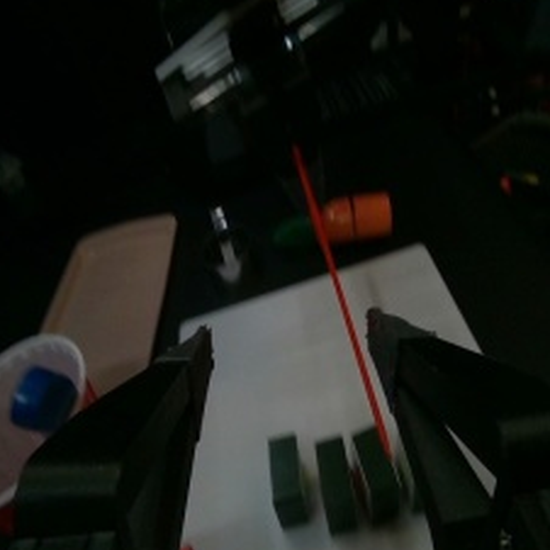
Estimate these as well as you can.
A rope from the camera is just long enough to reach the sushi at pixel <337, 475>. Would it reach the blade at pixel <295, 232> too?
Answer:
no
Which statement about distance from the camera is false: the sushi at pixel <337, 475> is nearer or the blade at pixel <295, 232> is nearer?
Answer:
the blade is nearer
